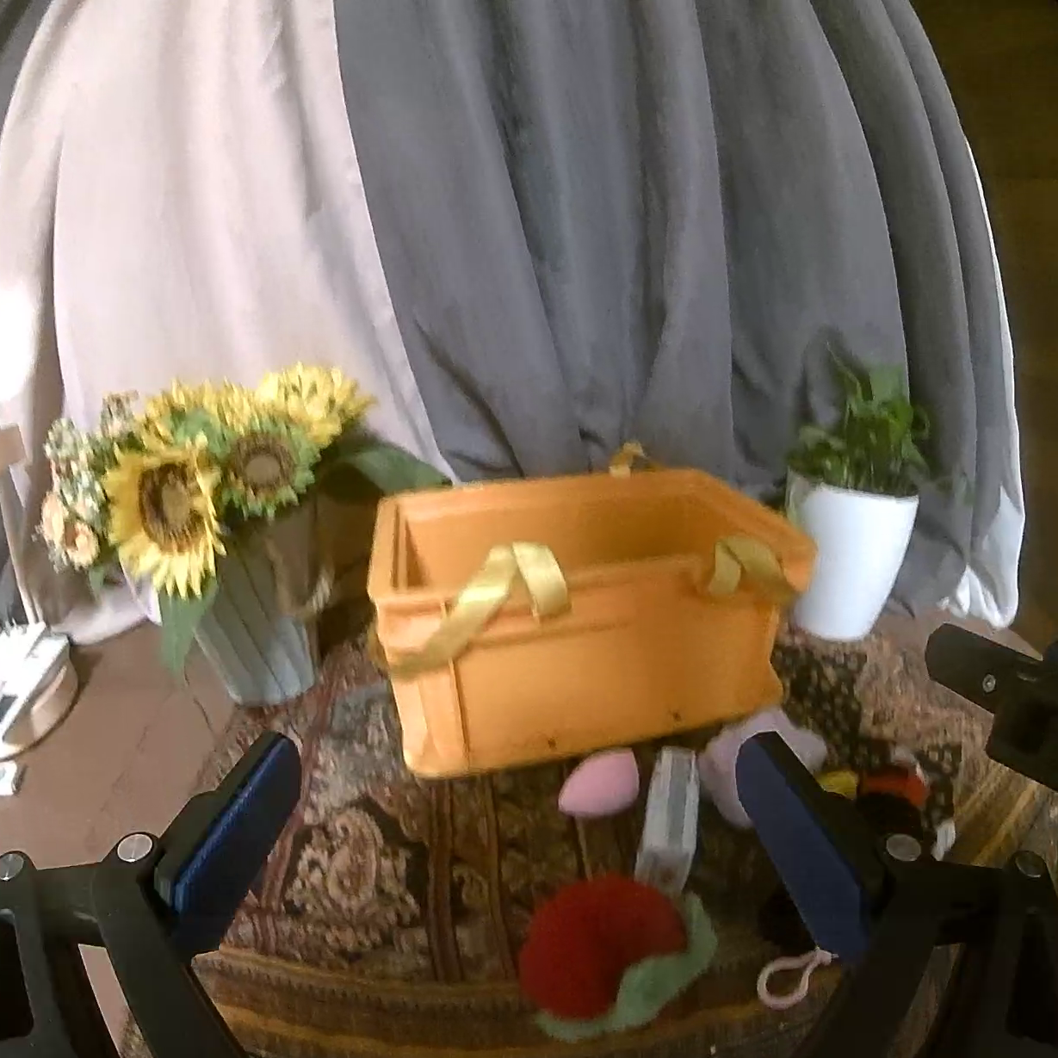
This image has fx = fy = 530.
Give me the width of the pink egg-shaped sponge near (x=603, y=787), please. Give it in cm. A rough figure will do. That'd be about 5 centimeters.
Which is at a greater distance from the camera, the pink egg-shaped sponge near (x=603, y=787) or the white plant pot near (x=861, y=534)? The farther one is the white plant pot.
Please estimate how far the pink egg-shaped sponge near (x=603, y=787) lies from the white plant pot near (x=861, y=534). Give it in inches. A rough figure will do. That's roughly 12 inches.
